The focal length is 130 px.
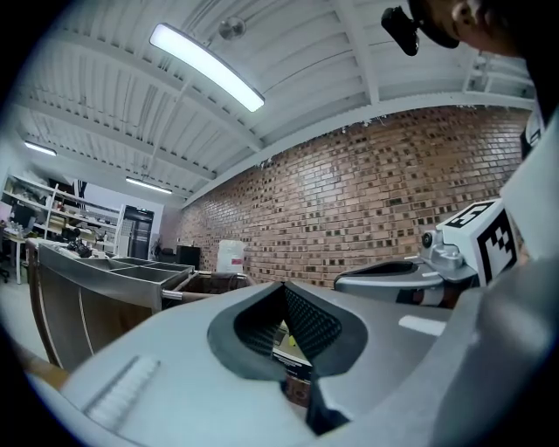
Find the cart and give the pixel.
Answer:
[214,282]

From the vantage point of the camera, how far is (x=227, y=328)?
48 millimetres

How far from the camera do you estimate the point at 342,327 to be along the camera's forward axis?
0.153ft

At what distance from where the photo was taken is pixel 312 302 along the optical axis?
0.072 meters

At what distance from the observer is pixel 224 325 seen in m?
0.050

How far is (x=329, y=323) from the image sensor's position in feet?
0.188

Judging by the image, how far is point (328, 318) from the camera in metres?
0.059

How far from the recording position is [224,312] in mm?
60
